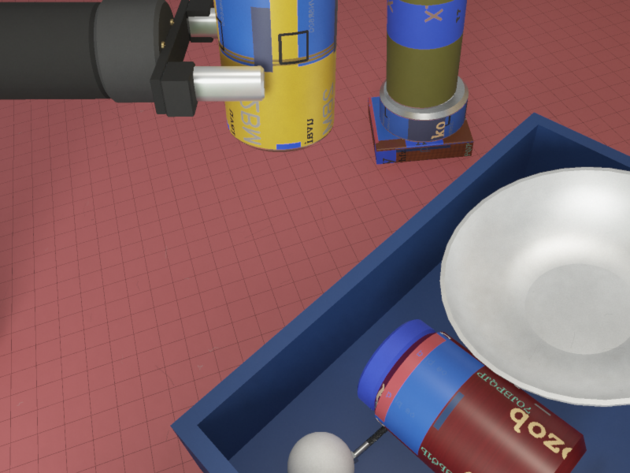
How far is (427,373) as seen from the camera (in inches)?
13.87

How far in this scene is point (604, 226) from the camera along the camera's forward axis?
425mm

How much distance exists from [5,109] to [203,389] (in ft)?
1.52

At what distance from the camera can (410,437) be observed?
0.35m

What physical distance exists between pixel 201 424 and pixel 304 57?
0.23 metres

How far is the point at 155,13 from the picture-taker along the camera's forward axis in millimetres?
344

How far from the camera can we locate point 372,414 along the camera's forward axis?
414 millimetres

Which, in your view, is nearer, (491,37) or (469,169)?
(469,169)

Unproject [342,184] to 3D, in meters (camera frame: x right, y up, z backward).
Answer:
(0.026, 0.051, -0.568)

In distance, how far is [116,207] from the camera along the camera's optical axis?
573 mm

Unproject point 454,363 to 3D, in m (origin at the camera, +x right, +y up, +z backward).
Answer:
(0.085, -0.077, -0.356)

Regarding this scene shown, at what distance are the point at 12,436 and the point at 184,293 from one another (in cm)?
16.4

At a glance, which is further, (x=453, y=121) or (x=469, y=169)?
(x=453, y=121)

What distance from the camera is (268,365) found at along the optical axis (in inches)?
14.54

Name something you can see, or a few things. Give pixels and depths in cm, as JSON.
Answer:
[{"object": "bolt", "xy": [368, 443], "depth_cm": 39.5}, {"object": "jar", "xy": [461, 409], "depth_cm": 33.7}]

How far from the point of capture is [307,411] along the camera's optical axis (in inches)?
16.54

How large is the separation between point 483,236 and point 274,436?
21.0 centimetres
